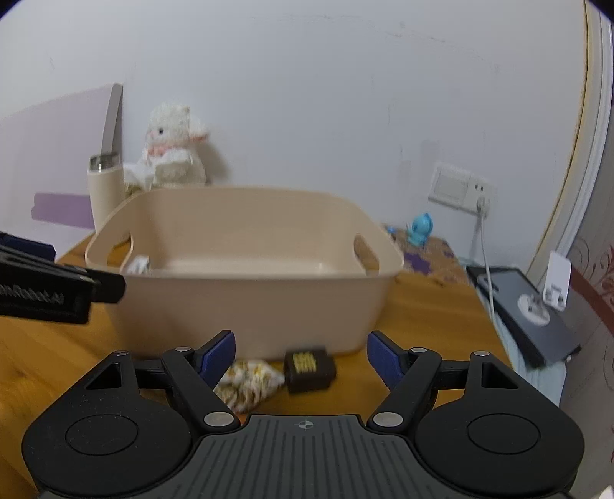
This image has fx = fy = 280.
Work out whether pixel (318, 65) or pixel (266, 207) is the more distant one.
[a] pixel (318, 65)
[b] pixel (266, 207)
a
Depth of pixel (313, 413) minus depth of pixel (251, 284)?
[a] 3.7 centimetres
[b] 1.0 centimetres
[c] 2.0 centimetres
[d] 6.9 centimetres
a
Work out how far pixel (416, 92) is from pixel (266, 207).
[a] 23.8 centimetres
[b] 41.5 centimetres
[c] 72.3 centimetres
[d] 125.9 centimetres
b
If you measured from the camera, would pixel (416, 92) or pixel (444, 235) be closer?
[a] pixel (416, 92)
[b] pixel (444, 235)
a
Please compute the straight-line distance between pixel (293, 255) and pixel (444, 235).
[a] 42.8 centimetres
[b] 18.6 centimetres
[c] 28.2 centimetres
a
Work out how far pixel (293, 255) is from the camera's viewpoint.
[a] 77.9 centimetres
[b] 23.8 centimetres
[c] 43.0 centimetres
c
